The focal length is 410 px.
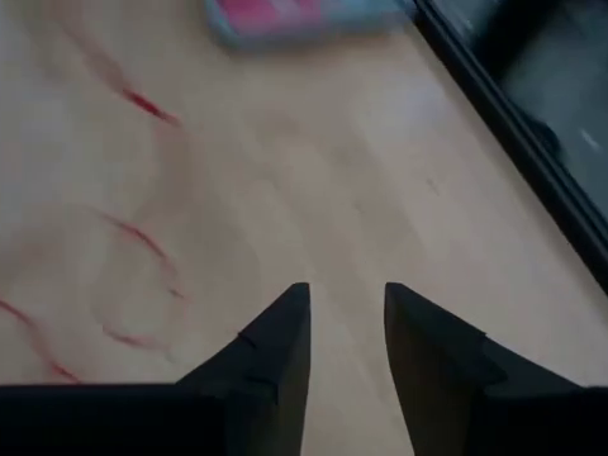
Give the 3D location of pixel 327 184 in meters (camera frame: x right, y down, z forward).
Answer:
(0.019, -0.036, 0.337)

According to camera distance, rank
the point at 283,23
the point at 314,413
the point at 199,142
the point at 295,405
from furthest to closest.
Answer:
the point at 283,23 → the point at 199,142 → the point at 314,413 → the point at 295,405

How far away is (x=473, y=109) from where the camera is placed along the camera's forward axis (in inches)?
15.75

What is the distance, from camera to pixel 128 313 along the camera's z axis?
0.270 metres

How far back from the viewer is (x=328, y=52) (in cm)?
40.4

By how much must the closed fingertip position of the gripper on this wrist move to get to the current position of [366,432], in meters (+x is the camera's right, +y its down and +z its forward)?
(0.028, 0.111, 0.150)

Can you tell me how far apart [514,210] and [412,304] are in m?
0.311

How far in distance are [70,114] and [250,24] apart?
0.174 metres

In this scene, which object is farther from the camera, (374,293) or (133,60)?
(133,60)

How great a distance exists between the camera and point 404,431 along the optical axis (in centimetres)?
26.2

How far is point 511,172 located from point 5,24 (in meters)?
0.469

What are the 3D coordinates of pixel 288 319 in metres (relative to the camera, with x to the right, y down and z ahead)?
(-0.003, 0.018, 0.080)

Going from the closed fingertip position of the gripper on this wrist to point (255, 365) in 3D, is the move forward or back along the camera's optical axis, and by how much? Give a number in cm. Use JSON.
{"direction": "back", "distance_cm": 4.6}

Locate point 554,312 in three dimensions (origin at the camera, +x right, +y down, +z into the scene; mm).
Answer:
(195, 66, 315)

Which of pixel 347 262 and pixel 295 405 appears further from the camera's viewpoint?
pixel 347 262

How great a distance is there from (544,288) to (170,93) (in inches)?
13.75

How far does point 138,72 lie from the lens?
36.0cm

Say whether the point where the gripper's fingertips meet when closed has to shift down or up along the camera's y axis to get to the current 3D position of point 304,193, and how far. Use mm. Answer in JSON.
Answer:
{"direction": "up", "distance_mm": 47}

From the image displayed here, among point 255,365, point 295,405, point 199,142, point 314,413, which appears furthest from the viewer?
point 199,142

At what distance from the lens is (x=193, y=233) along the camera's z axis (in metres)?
0.301

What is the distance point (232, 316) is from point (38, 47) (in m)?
0.292

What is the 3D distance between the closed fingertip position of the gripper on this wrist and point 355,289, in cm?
19.5

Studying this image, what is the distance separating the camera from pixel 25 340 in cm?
25.4

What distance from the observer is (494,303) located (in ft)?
1.023

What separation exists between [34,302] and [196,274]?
4.05 inches

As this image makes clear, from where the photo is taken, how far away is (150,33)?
38.1 cm

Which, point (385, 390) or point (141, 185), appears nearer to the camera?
point (385, 390)
